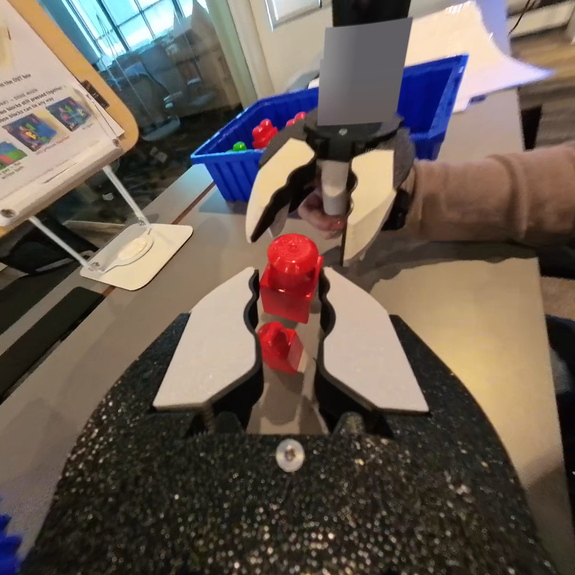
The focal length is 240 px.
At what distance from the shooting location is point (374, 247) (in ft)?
1.060

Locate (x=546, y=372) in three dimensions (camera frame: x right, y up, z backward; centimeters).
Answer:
(20.6, -6.7, -19.1)

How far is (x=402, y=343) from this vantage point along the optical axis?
0.267ft

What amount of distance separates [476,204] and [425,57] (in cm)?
68.9

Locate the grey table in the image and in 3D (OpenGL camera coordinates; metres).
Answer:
(451, 342), at (0.153, -0.051, -0.224)

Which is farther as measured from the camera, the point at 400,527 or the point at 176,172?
the point at 176,172

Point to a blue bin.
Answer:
(435,102)

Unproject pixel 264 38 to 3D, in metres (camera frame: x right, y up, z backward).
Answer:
(-0.324, 3.480, -3.371)

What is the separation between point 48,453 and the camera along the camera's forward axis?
0.268 metres

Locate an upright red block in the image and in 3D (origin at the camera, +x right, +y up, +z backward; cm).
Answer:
[289, 290], at (0.1, -0.2, -13.2)

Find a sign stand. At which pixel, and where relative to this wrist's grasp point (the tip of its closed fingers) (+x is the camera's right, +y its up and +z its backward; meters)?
[137,255], offset (-0.296, 0.054, -0.330)

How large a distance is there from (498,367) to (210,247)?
0.414 metres

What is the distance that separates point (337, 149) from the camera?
0.601ft

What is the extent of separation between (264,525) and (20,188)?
1.644 ft

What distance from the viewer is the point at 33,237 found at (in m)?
0.984

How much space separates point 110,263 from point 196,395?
0.545m

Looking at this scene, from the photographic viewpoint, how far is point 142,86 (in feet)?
9.386

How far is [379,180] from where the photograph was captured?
15.0cm

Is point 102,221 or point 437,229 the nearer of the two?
point 437,229

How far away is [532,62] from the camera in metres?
2.167

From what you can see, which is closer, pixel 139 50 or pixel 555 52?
pixel 555 52
